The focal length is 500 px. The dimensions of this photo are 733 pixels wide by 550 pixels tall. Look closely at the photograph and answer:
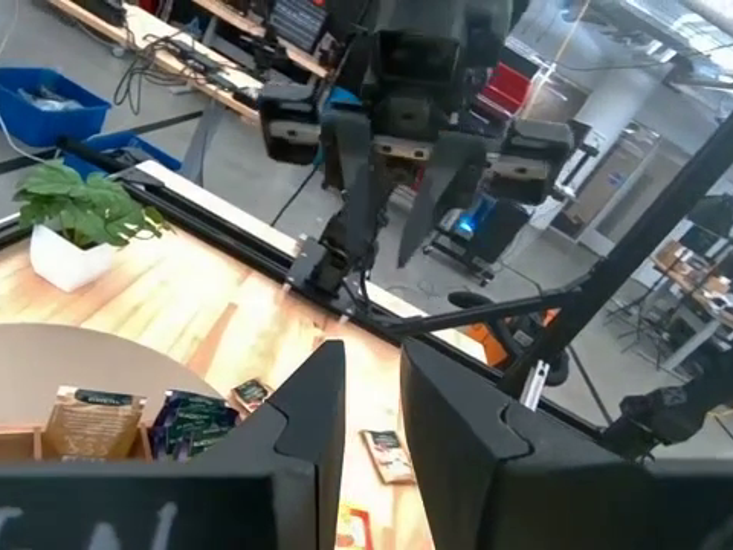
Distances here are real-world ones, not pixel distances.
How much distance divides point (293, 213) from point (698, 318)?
156.83 inches

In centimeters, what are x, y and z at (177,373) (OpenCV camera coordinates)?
(-20.7, 10.8, 52.5)

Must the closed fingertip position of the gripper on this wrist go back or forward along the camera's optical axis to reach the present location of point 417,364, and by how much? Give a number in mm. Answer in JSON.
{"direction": "back", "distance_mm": 17}

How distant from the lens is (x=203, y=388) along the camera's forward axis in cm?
52.7

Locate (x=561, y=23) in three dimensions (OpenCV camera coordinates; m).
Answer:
(1.694, -2.201, 4.458)

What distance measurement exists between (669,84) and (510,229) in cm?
212.8

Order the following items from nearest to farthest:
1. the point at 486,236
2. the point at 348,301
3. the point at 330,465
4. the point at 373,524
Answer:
the point at 330,465, the point at 373,524, the point at 348,301, the point at 486,236

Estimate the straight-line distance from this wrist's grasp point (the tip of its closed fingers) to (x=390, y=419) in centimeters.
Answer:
58.3

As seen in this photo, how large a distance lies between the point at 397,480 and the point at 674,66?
204.46 inches

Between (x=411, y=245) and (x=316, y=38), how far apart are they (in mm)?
4458

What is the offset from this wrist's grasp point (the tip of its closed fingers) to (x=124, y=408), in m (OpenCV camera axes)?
(-0.190, 0.084, 0.259)

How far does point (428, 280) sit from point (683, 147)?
117.13 inches

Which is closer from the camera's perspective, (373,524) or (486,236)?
(373,524)

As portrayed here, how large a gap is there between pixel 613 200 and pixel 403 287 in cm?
273.7

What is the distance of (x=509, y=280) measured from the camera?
4.360 meters

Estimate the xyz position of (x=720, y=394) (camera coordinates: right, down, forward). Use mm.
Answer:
(559, 191, 821)

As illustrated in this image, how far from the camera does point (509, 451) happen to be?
62 mm

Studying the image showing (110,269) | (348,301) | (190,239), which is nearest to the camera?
(110,269)

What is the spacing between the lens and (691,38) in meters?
4.394

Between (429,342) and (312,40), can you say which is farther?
(312,40)

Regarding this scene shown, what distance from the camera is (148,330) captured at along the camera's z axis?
0.555 meters

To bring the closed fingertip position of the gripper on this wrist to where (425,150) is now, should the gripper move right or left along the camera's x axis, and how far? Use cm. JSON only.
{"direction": "right", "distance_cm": 3.3}

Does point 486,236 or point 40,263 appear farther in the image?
point 486,236

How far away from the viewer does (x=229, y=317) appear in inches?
25.80

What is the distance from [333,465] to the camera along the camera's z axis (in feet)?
0.252

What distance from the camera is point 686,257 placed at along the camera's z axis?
4.965m

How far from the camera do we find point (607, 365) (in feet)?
13.390
